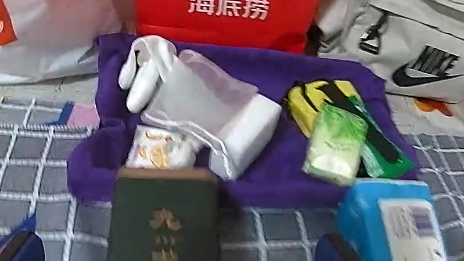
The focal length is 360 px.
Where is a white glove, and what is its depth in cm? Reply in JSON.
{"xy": [151, 57], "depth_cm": 35.4}
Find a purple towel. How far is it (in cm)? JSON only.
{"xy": [93, 154], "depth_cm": 31.0}
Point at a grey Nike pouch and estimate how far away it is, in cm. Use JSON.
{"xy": [416, 31], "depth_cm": 39.5}
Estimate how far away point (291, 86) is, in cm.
40.8
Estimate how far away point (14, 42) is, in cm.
34.7
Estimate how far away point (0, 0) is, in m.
0.303
